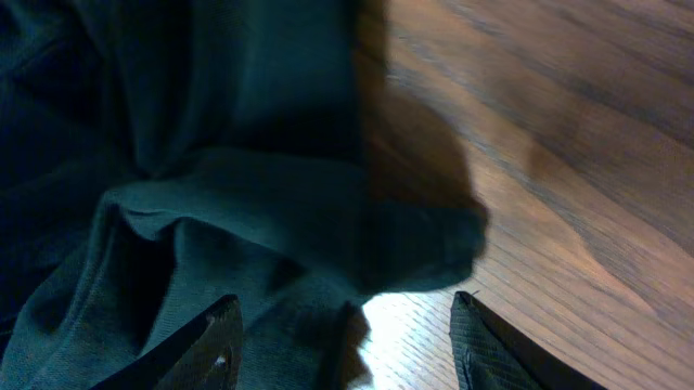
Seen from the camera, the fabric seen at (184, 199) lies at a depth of 0.109 m.
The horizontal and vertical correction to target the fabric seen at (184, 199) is 0.050 m left and 0.024 m up.
